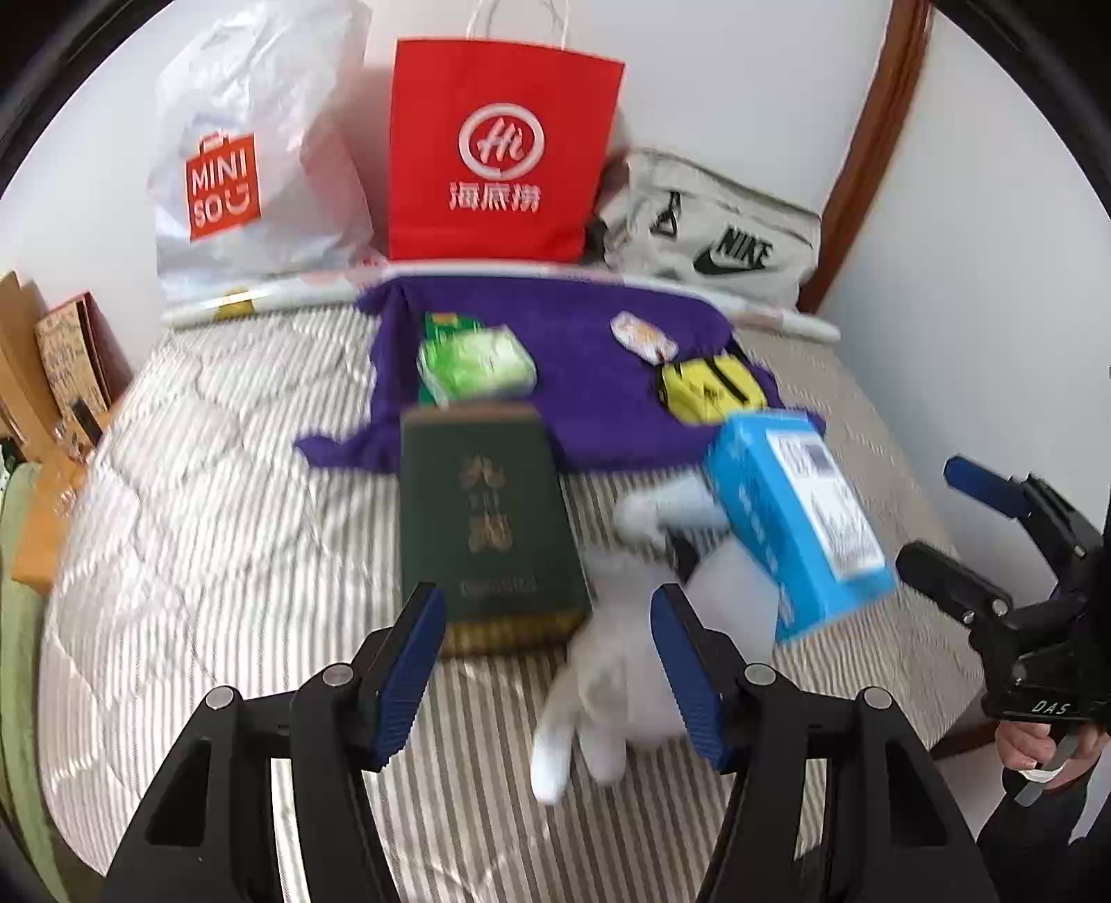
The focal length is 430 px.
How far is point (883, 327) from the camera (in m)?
0.530
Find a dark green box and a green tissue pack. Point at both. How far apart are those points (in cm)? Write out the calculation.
Dark green box: at (487, 515), depth: about 18.7 cm
Green tissue pack: at (476, 362), depth: about 29.2 cm
Offset across the image: about 10.2 cm
Depth offset = 29.2 - 18.7 = 10.5 cm
Straight-line distance = sqrt(offset across the image^2 + depth offset^2) = sqrt(10.2^2 + 10.5^2) = 14.6 cm
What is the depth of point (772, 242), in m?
0.442
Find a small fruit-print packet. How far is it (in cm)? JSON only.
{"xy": [643, 335], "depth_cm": 38.8}
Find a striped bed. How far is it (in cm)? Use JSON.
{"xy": [209, 487], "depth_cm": 22.8}
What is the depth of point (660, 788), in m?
0.179
